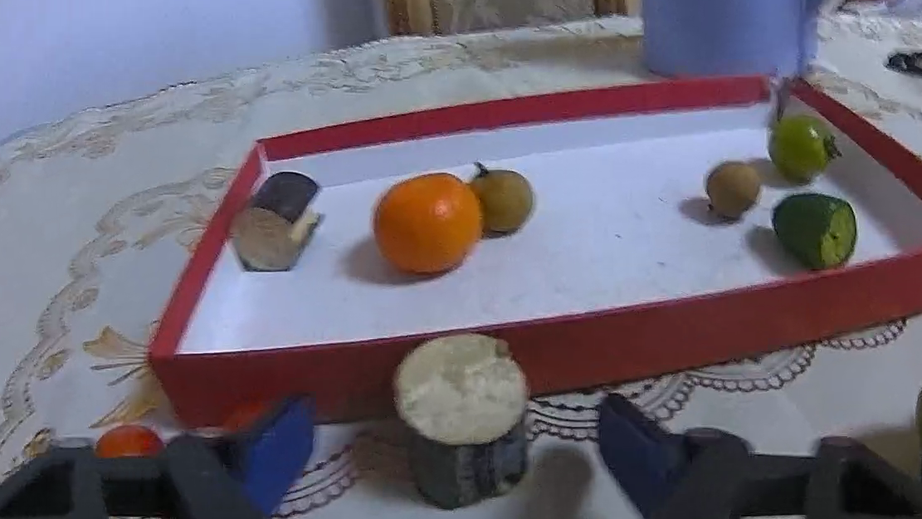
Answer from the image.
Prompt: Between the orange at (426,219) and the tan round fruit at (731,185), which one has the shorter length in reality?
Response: The tan round fruit.

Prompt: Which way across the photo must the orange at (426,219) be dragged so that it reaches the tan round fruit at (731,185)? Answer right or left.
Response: Right.

